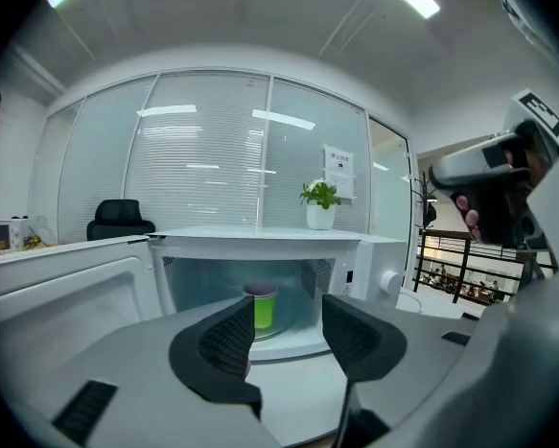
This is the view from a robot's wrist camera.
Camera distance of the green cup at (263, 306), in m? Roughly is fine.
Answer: 0.26 m
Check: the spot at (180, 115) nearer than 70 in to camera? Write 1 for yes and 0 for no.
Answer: 1
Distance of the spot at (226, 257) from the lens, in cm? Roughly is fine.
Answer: 21 cm
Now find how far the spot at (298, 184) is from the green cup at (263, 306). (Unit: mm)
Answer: 1065 mm
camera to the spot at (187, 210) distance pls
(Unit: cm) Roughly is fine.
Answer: 99 cm
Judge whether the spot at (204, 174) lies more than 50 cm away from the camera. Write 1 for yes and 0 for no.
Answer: 1
